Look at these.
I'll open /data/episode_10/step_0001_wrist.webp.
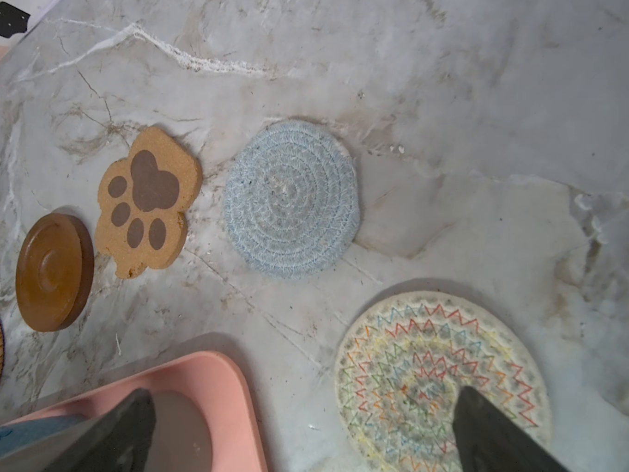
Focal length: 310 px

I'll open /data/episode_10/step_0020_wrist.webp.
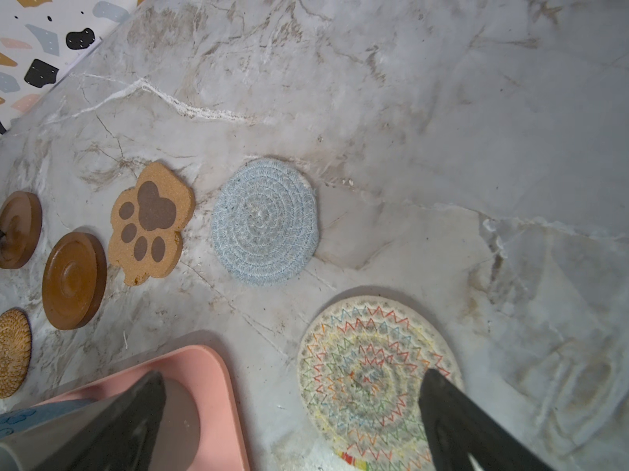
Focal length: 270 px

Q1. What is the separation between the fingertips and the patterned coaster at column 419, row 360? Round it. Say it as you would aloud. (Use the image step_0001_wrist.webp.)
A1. ten centimetres

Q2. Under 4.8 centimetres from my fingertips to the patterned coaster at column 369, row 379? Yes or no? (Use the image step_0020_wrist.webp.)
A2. no

